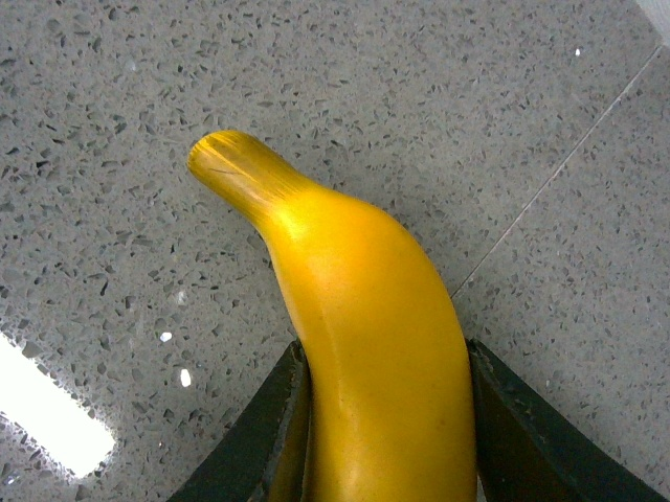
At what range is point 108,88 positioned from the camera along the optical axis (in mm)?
112

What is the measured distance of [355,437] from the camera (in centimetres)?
7.7

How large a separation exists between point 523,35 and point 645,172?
74 millimetres

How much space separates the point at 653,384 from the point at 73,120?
8.06 inches

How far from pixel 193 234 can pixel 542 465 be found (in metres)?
0.093

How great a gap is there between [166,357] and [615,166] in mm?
174

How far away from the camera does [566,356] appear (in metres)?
0.140

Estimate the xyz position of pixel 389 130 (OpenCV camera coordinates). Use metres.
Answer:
(0.017, -0.041, 0.134)

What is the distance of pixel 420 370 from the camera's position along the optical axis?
3.19 inches

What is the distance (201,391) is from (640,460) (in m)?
0.147

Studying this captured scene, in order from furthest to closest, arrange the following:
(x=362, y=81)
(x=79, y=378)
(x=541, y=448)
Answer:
(x=362, y=81) → (x=79, y=378) → (x=541, y=448)

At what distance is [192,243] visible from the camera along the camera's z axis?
11.1 centimetres

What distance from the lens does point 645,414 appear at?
0.145 meters

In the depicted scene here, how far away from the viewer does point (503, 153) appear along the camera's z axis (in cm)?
14.7

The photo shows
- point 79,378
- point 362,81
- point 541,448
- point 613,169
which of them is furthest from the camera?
point 613,169

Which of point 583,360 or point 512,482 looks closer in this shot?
point 512,482

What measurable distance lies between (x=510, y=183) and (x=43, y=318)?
144 mm

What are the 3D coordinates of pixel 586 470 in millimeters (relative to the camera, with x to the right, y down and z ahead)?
(36, 31, 59)

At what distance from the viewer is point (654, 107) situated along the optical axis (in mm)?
177

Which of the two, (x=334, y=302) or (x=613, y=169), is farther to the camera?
(x=613, y=169)

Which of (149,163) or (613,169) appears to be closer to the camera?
(149,163)

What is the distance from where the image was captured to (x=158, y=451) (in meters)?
0.100

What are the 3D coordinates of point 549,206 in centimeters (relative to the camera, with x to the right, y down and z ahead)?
(7.7, -1.8, 14.9)
